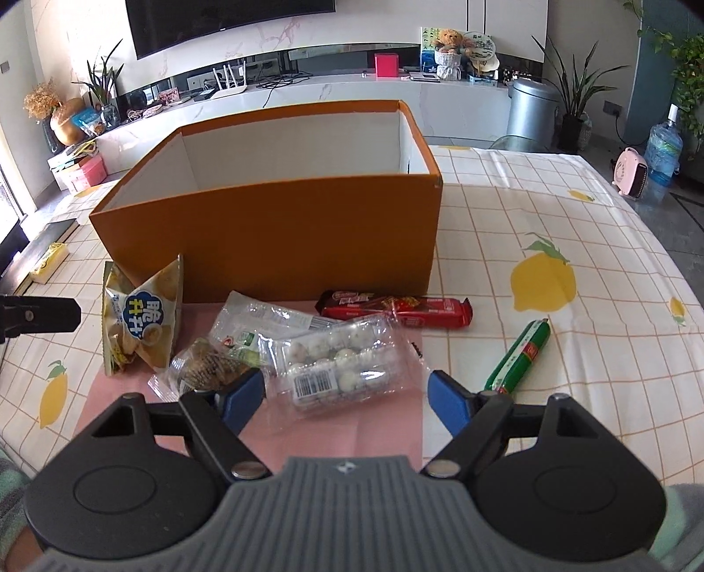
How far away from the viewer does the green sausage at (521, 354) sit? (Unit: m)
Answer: 0.213 m.
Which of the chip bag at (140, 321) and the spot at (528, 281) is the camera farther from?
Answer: The spot at (528, 281).
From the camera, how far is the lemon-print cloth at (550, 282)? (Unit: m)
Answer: 0.285 m.
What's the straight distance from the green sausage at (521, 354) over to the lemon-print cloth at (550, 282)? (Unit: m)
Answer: 0.118 m.
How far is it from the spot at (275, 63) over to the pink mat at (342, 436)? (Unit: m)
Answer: 1.935 m.
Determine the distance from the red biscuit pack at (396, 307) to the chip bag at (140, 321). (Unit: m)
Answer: 0.201 m.
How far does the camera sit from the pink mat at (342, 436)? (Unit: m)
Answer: 0.207 m.
